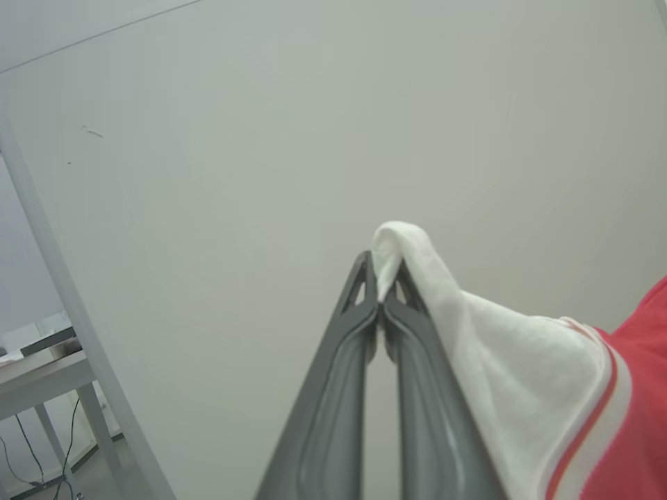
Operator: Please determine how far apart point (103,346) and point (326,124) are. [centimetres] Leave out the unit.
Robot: 38.4
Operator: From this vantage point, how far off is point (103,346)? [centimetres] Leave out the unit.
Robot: 42.6
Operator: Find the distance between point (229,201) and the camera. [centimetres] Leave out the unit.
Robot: 43.6
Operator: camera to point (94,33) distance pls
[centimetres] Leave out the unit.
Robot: 41.6
